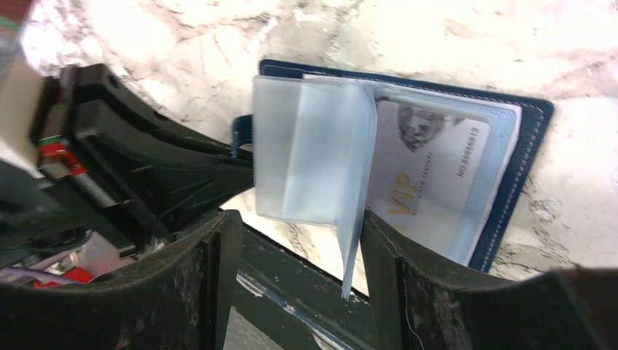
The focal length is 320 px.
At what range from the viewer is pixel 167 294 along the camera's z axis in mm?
72

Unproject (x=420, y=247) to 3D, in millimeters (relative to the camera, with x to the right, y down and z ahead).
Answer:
(33, 21, 96)

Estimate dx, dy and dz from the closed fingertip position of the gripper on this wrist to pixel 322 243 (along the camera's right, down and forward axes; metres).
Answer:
(0.014, 0.032, 0.091)

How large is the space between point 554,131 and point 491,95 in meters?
0.030

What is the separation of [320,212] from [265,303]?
15.8cm

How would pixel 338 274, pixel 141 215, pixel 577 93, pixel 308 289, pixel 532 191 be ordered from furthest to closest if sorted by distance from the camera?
pixel 308 289, pixel 338 274, pixel 141 215, pixel 532 191, pixel 577 93

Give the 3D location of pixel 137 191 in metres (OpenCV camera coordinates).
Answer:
(-0.096, 0.008, 0.173)

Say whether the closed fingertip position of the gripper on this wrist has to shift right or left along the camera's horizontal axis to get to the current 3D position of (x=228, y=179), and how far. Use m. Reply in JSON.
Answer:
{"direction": "left", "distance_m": 0.050}

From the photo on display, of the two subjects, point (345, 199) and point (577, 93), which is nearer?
point (577, 93)

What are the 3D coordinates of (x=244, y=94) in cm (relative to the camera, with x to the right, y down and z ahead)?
(-4.9, -6.0, 23.2)

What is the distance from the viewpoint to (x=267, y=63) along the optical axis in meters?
0.210

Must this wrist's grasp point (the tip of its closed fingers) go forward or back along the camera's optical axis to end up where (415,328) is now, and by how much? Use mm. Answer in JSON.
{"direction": "back", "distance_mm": 81}

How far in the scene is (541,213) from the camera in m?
0.149

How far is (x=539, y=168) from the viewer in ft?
0.469

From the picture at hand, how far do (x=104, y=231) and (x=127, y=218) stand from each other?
1.4 cm

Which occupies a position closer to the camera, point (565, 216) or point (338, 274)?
point (565, 216)

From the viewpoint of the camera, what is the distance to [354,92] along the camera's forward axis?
0.168m

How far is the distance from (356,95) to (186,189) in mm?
121

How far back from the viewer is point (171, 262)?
0.084m

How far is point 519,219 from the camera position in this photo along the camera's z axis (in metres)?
0.155

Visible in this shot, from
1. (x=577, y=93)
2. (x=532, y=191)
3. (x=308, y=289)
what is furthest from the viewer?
(x=308, y=289)

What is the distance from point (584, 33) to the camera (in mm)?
119

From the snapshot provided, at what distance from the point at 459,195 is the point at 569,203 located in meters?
0.046

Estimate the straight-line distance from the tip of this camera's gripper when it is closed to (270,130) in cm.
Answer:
6.1

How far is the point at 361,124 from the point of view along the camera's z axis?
0.164 metres

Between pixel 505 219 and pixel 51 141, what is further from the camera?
pixel 505 219

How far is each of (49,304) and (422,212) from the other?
165 mm
